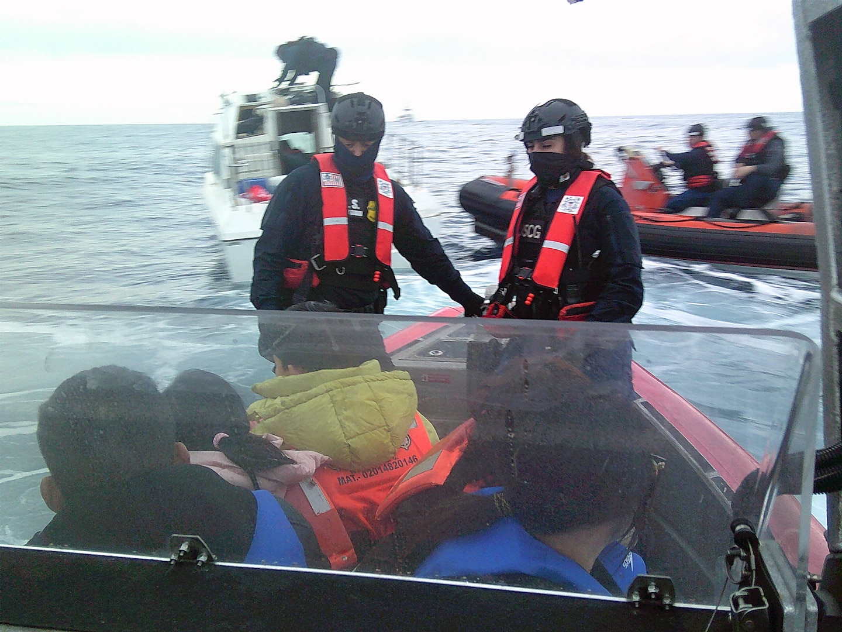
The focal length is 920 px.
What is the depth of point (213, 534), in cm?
214.9
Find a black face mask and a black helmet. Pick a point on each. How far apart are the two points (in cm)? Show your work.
Black face mask: at (551, 166), depth ≈ 354.8 cm
Black helmet: at (555, 122), depth ≈ 349.5 cm
Difference across the image ≈ 16.1 cm
Depth difference = 354.8 - 349.5 = 5.3 cm
Total distance = sqrt(difference across the image^2 + depth difference^2) = sqrt(16.1^2 + 5.3^2) = 16.9 cm
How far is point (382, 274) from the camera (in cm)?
390.6
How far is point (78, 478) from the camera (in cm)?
216.6
